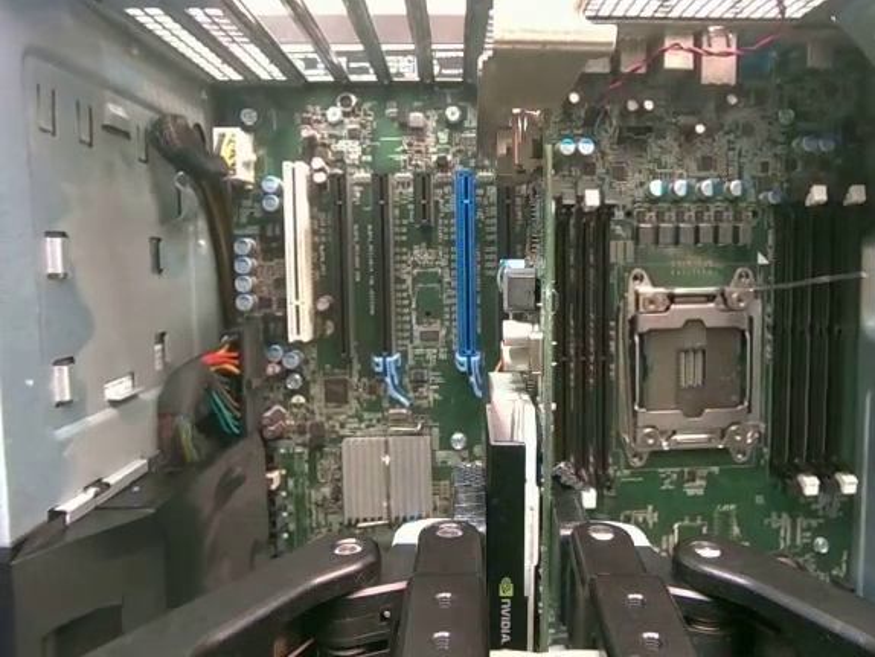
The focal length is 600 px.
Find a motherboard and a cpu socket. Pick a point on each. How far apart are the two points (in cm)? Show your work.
Motherboard: at (682, 229), depth ≈ 30.1 cm
Cpu socket: at (689, 340), depth ≈ 30.8 cm
Difference across the image ≈ 5.7 cm
Depth difference = 30.8 - 30.1 = 0.7 cm
Distance = √(difference across the image² + depth difference²) = √(5.7² + 0.7²) = 5.7 cm
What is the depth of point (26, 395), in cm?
16.5
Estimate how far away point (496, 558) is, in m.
0.12
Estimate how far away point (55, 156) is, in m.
0.18
